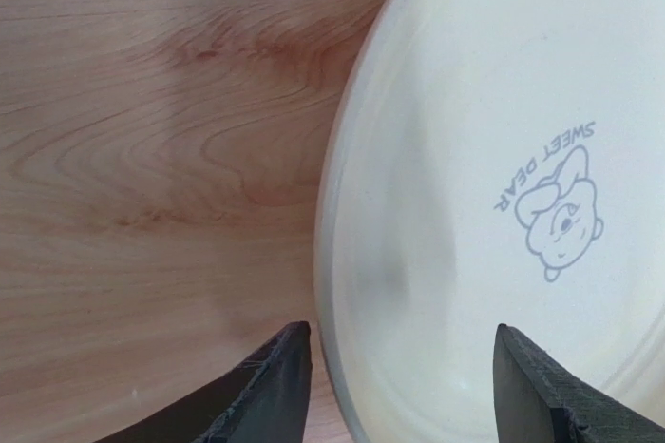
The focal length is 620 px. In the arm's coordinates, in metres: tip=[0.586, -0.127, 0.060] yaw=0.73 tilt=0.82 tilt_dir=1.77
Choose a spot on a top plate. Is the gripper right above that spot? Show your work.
Top plate: pixel (562, 165)
Spot straight below the gripper: (337, 303)
Offset right in the picture ≈ 0.076 m
Offset up in the picture ≈ 0.040 m
Picture right, in the arm's axes = (cos(yaw), sin(yaw)) = (cos(0.73), sin(0.73)) = (0.745, 0.667)
Picture up, in the arm's axes = (-sin(yaw), cos(yaw)) = (-0.667, 0.745)
Move = offset right * picture right + offset up * picture up = 0.076 * (0.745, 0.667) + 0.040 * (-0.667, 0.745) = (0.030, 0.080) m
Target = tip + move = (0.586, -0.127) + (0.030, 0.080) = (0.616, -0.047) m
Distance to move = sqrt(0.030^2 + 0.080^2) = 0.085 m
Lined up (within 0.02 m)? 0.085 >= 0.02, so no
